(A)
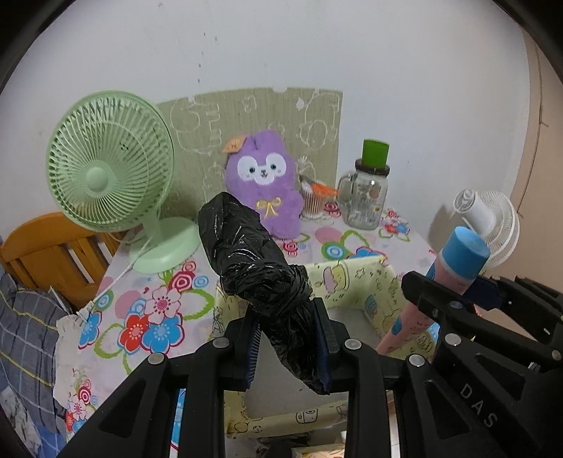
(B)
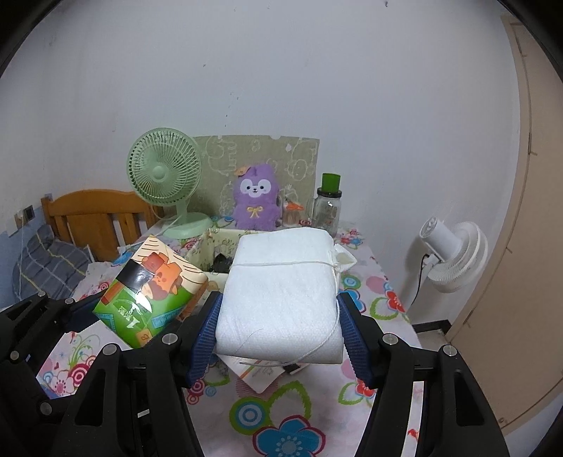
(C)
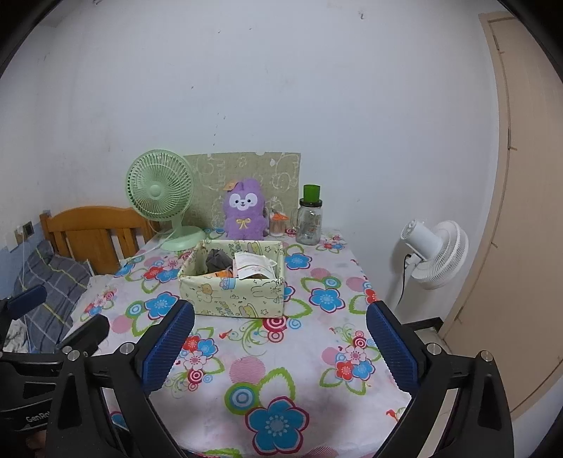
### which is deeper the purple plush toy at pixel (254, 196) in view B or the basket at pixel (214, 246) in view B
the purple plush toy

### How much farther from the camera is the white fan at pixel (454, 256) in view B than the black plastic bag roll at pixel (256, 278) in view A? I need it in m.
0.485 m

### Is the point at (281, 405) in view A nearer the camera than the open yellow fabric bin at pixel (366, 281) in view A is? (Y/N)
Y

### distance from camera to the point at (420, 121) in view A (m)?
0.434 m

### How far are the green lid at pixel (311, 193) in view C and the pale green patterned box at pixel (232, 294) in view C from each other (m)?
0.401 m

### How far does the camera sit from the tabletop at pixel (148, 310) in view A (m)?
0.291 m

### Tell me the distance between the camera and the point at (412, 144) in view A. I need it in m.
0.477 m

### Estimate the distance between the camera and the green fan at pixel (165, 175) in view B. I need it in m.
0.468 m

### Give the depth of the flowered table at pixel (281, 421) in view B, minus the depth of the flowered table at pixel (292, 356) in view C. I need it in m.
-0.128 m

